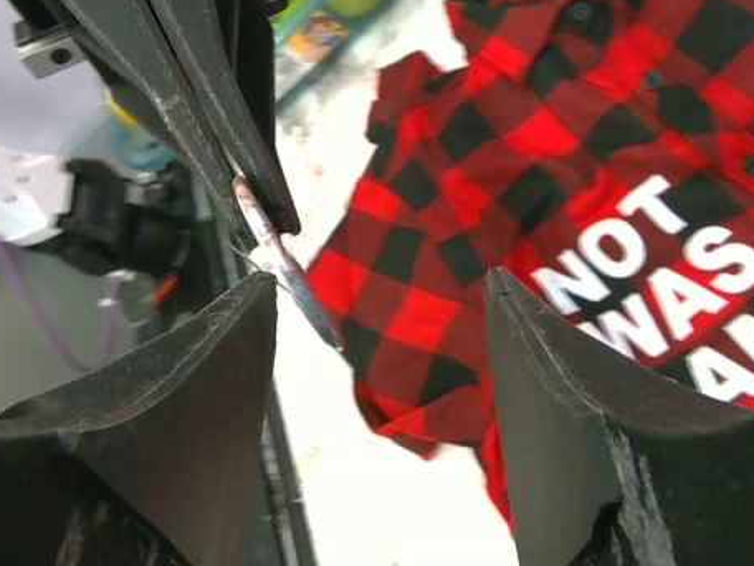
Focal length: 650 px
<question>What side-to-side motion aligns the claw with the garment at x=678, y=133?</question>
<answer>16.3 cm to the right.</answer>
<question>please estimate depth for the garment</question>
<answer>About 37.0 cm.</answer>
